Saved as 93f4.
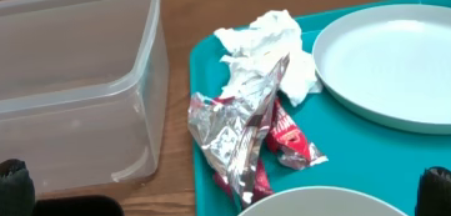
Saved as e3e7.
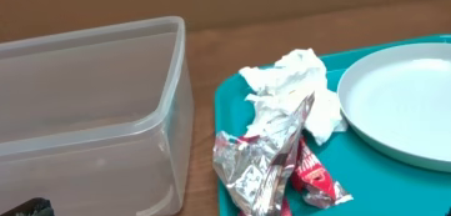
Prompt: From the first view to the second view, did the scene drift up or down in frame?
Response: down

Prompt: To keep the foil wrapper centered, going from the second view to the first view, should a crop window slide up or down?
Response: up

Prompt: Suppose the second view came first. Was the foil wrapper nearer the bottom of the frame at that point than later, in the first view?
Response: yes

